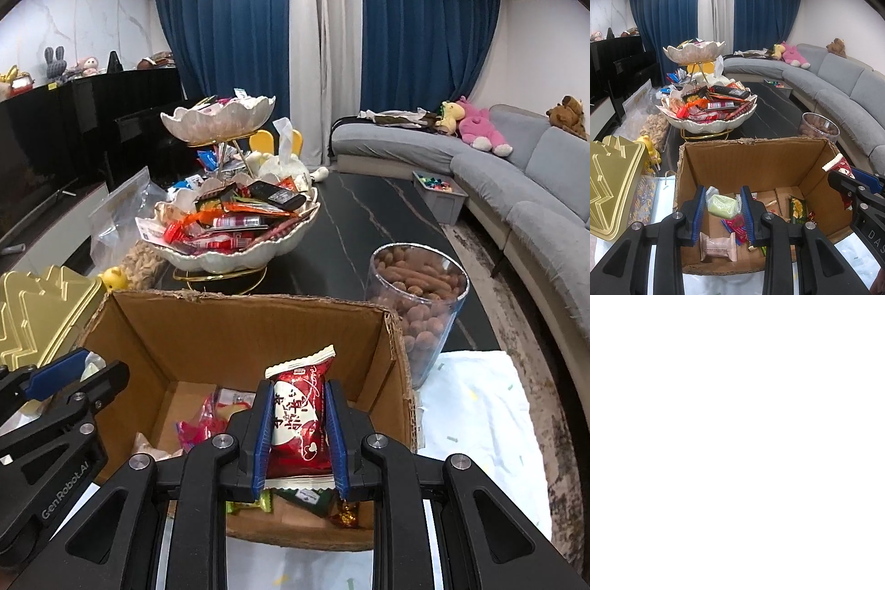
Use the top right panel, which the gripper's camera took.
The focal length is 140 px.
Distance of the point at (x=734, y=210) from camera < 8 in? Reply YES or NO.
YES.
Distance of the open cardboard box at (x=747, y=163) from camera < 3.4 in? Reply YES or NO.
NO.
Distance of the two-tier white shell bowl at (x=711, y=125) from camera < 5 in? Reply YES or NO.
NO.
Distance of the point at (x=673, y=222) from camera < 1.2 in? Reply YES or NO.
NO.
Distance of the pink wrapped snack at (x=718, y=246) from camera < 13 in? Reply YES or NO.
YES.
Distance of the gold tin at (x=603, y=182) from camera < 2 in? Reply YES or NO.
NO.
